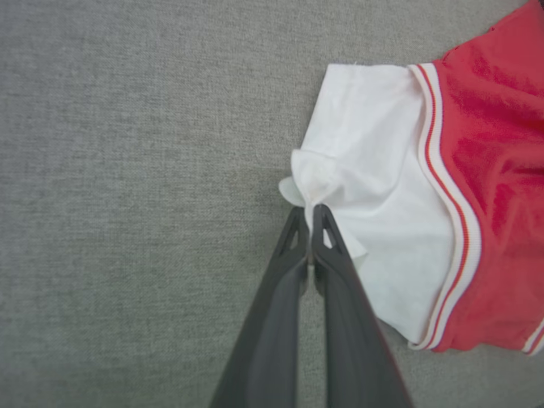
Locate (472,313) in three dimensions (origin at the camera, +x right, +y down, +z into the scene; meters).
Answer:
(0.110, 0.061, 0.141)

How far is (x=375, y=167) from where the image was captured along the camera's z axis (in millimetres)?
138

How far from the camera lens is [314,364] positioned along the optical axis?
0.128 meters

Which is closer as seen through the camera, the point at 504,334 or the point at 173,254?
the point at 173,254

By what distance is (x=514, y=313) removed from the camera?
5.78 inches

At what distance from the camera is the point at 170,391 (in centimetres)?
11.6

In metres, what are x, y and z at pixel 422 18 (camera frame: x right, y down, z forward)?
(0.100, -0.124, 0.168)

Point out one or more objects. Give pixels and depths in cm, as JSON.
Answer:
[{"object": "white sleeve", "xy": [369, 170], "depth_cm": 13.7}]

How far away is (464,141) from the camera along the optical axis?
0.156 metres

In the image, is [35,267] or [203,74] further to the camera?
[203,74]

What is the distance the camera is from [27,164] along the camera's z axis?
113 mm

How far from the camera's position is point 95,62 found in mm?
122

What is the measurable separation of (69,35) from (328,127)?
0.123 m

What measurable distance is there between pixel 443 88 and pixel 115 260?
19.1cm

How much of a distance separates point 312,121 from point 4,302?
0.144 m

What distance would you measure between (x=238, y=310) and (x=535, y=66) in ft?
0.916

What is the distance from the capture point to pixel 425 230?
13.6 cm
